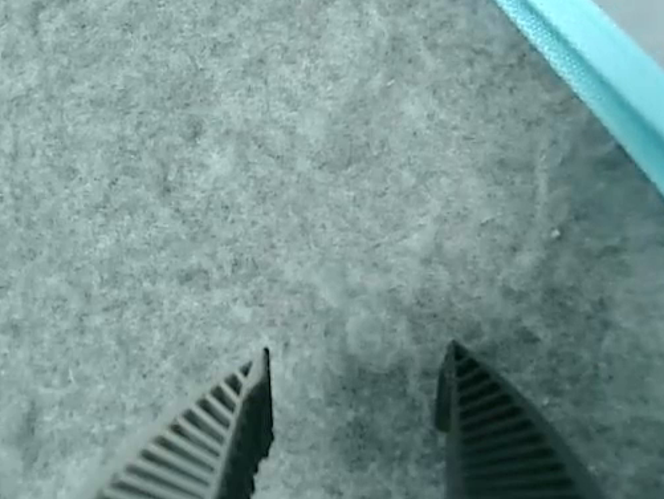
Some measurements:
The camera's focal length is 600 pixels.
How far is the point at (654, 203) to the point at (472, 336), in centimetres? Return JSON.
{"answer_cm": 5.3}
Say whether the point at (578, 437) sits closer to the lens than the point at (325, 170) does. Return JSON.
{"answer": true}
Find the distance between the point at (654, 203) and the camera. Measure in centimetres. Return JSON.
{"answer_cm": 14.1}
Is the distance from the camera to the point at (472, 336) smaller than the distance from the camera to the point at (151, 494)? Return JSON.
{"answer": false}
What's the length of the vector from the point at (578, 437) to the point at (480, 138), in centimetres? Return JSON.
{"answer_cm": 7.6}
